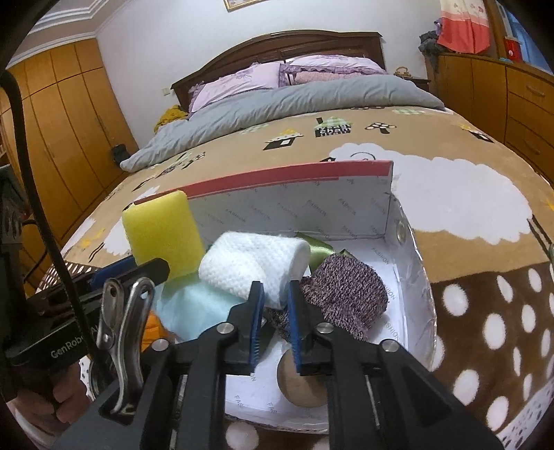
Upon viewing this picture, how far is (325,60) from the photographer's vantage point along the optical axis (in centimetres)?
106.6

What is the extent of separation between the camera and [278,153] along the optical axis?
1.500ft

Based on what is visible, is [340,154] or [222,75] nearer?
[340,154]

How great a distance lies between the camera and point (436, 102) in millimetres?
557

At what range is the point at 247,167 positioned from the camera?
17.29 inches

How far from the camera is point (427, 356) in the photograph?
75 millimetres

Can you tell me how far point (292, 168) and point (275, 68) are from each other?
1538mm

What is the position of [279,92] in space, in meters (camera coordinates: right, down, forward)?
(0.008, -0.615, 0.791)

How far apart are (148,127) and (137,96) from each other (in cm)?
45.8

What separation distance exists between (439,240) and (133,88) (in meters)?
2.962

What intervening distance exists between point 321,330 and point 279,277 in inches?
1.73

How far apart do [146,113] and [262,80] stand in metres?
1.718

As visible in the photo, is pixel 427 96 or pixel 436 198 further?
pixel 427 96

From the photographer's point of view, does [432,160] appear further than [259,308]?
Yes

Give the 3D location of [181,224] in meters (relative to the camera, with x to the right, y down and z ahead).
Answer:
(-0.073, -0.007, 0.151)

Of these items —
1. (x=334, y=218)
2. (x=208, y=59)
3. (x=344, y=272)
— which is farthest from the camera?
(x=208, y=59)

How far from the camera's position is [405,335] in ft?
0.396

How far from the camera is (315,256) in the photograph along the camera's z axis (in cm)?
17.4

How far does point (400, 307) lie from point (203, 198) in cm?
19.9

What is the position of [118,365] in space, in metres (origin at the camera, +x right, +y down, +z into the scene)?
(-0.053, 0.044, 0.045)

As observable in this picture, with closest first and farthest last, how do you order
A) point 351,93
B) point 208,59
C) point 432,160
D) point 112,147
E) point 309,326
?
point 309,326 < point 432,160 < point 351,93 < point 208,59 < point 112,147

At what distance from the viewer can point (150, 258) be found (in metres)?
0.144

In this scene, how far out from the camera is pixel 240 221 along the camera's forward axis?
0.214 m
